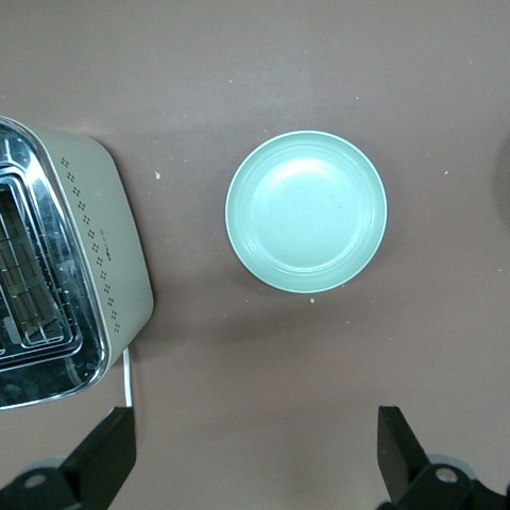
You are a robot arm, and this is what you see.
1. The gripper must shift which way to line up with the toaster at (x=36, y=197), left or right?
Left
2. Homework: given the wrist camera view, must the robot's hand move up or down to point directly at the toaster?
Up
